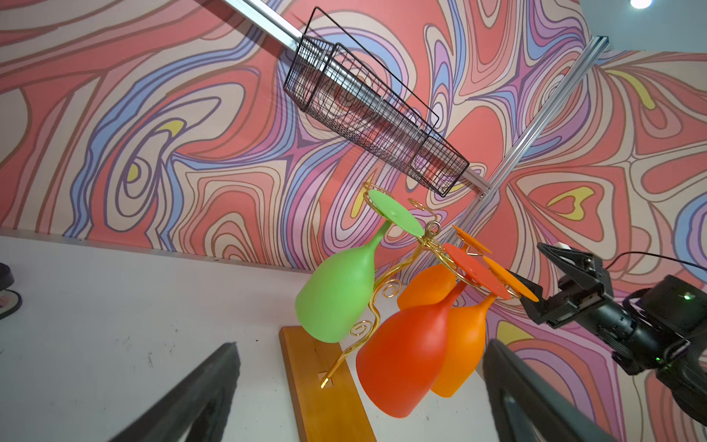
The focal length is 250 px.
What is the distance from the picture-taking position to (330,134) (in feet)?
1.873

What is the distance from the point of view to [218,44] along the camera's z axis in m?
0.406

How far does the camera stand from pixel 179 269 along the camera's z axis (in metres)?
0.487

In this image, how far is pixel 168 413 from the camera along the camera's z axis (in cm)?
6.3

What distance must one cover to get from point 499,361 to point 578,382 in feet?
2.692

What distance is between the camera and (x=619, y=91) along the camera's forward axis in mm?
689

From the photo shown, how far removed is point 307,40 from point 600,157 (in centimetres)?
82.3

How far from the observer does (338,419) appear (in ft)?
1.302

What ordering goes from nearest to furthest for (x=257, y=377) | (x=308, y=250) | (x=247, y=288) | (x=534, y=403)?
(x=534, y=403) → (x=257, y=377) → (x=247, y=288) → (x=308, y=250)

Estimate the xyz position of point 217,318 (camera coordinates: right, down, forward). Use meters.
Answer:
(-0.252, 0.172, 0.446)

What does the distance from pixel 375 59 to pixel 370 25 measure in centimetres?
5.6

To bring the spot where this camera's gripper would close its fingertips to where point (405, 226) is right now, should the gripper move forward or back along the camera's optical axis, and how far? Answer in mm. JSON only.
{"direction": "forward", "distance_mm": 172}

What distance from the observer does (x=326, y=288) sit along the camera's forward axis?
0.294 m

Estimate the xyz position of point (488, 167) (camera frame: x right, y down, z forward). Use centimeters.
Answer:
(46.1, -16.3, 85.9)

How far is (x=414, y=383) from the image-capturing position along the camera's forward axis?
25.2 centimetres

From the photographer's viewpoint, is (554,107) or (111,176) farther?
(554,107)

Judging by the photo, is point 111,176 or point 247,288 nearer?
point 111,176

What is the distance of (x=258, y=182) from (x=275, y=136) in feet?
0.336

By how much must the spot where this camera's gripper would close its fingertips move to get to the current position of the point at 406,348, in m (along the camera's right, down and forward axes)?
(0.053, 0.075, 0.159)

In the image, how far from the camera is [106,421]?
0.279 metres

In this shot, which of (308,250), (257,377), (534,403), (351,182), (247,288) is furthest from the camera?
(308,250)

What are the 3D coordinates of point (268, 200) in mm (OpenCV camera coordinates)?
(-206, -38, 579)

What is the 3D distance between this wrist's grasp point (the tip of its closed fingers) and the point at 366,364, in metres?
0.209

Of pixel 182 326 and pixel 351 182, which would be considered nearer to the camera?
pixel 182 326

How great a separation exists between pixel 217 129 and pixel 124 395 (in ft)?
1.298

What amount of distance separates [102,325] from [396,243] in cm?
72.3

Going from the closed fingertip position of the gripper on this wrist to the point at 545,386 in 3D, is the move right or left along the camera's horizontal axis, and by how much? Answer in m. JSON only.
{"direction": "right", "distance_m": 0.055}
